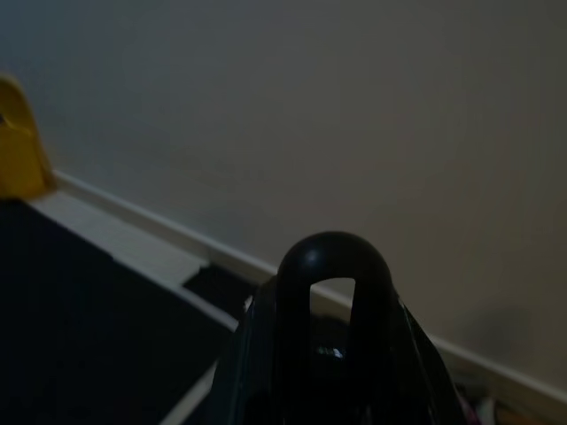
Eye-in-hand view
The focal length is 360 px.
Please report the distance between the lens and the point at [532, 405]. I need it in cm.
I'd say 82.2cm.
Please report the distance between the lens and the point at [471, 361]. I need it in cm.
I'd say 85.1cm.
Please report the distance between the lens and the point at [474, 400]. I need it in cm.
I'd say 84.0cm.
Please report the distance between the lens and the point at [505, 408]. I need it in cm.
I'd say 84.3cm.
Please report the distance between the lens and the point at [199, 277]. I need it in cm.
I'd say 113.7cm.
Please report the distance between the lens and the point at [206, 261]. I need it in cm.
I'd say 120.2cm.
